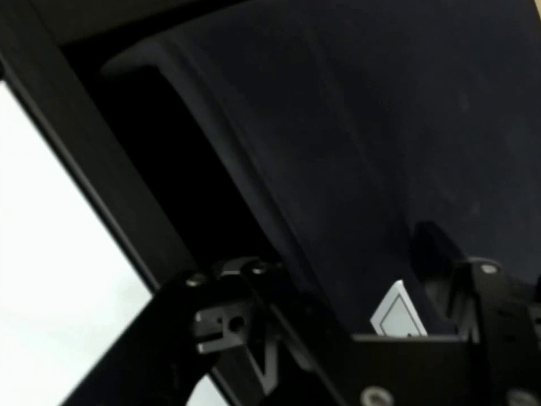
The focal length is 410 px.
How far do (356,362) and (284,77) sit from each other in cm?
10.2

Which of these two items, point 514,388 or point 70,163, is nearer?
point 514,388

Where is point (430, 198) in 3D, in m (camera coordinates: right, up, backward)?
(0.077, 0.002, -0.198)

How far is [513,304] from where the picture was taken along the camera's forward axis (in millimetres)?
100

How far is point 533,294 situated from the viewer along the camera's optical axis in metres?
0.12

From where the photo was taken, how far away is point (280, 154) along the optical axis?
0.461ft

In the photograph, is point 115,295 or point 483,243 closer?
point 115,295

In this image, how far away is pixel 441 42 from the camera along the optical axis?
8.79 inches

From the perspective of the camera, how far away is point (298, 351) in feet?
0.28

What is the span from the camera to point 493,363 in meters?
0.08

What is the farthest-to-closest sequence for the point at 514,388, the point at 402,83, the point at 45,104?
the point at 402,83, the point at 45,104, the point at 514,388

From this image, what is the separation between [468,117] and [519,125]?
0.07 m

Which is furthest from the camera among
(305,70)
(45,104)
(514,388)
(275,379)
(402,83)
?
(402,83)

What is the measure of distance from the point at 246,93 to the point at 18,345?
0.10m

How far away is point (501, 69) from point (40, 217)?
27.8 cm

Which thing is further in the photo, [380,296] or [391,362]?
[380,296]

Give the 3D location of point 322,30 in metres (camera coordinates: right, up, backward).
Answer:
(0.020, 0.068, -0.163)

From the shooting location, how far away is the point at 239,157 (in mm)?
131

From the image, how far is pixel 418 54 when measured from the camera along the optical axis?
207mm

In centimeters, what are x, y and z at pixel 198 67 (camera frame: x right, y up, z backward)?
(-2.2, 4.1, -12.5)

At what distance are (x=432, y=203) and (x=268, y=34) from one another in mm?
112

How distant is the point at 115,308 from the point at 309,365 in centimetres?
8.3

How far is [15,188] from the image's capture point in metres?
0.12
